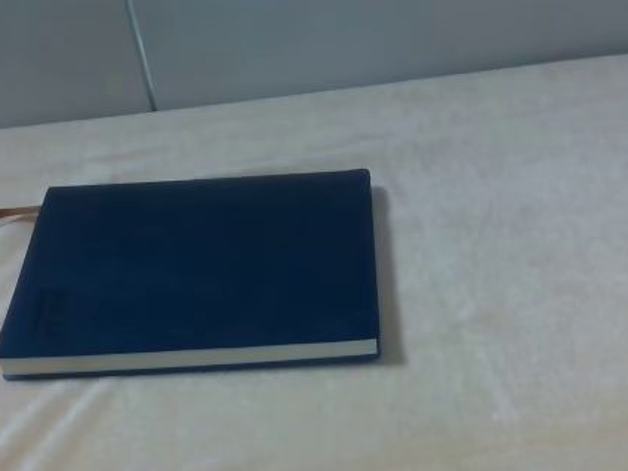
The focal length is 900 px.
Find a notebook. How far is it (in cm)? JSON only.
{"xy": [231, 273], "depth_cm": 52.1}
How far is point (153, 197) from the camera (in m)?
0.578
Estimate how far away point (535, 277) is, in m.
0.522
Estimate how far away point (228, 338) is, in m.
0.485
